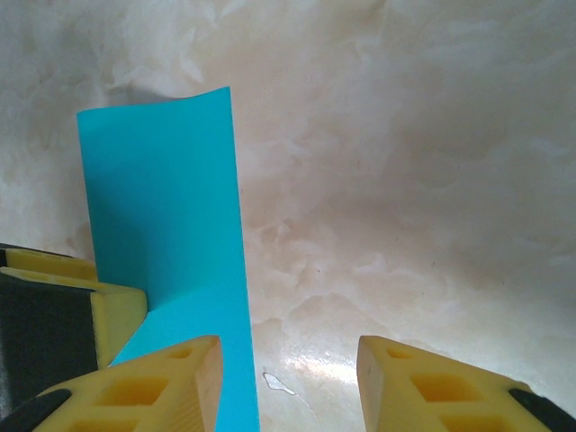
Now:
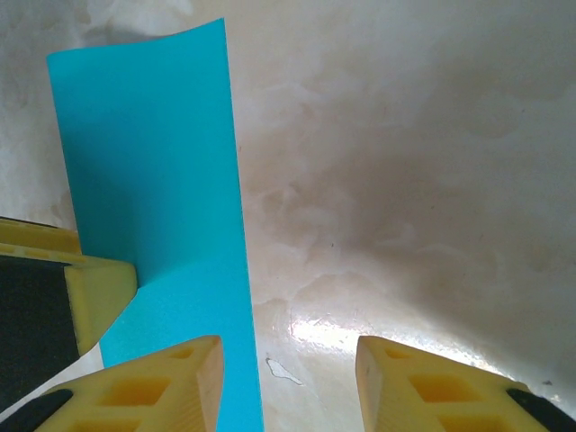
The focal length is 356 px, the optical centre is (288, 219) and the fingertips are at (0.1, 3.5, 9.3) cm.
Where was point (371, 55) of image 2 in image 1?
[346, 121]
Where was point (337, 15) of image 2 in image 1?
[319, 90]
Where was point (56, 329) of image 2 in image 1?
[80, 347]
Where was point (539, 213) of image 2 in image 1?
[475, 245]
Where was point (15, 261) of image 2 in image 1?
[50, 287]
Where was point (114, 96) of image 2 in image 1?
[133, 145]
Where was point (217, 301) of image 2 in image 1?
[220, 322]
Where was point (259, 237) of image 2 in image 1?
[257, 265]
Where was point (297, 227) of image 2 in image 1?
[289, 256]
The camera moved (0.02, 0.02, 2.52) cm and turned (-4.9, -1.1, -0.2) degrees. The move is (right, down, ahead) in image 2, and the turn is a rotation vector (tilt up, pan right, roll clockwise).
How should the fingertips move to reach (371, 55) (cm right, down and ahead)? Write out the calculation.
Same point in image 1: (346, 121)
Lens distortion: small
Without the rotation = (346, 121) rotated by (4.9, 1.1, 0.2) degrees = (355, 87)
Parallax in y = 87 - 55 = 32 px
Pixels from centre = 87 - 219 = -132 px
Depth = (focal length * move down - pixels from centre * move ahead) / parallax = (356 * 0.02 - (-132) * 2.52) / 32 = (7.12 - (-332.64)) / 32 = 339.76 / 32 = 10.6 cm
Right of the camera = (x - centre x) * depth / focal length = (371 - 288) * 10.6 / 356 = 2.5 cm
Down from the camera = (y - centre y) * depth / focal length = (55 - 219) * 10.6 / 356 = -4.9 cm
Offset = (right, down, depth) - fingertips = (2.5, -4.9, 10.6) - (0.1, 3.5, 9.3) = (2.4, -8.4, 1.3) cm
Would the fingertips close on that exact spot? no
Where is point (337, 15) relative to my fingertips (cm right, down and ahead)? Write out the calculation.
Same point in image 1: (319, 90)
Lens distortion: small
Without the rotation = (319, 90) rotated by (4.9, 1.1, 0.2) degrees = (328, 54)
Parallax in y = 54 - 15 = 39 px
Pixels from centre = 54 - 219 = -165 px
Depth = (focal length * move down - pixels from centre * move ahead) / parallax = (356 * 0.02 - (-165) * 2.52) / 39 = (7.12 - (-415.8)) / 39 = 422.92 / 39 = 10.8 cm
Right of the camera = (x - centre x) * depth / focal length = (337 - 288) * 10.8 / 356 = 1.5 cm
Down from the camera = (y - centre y) * depth / focal length = (15 - 219) * 10.8 / 356 = -6.2 cm
Offset = (right, down, depth) - fingertips = (1.5, -6.2, 10.8) - (0.1, 3.5, 9.3) = (1.4, -9.7, 1.5) cm
Would the fingertips close on that exact spot? no
